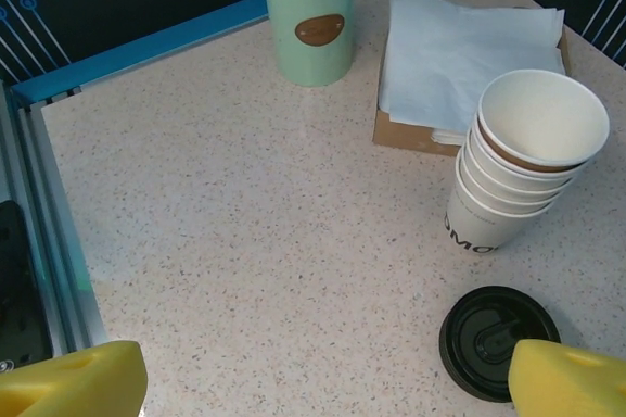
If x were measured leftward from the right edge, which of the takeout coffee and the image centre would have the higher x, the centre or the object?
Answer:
the centre
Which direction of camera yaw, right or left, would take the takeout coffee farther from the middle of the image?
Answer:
left
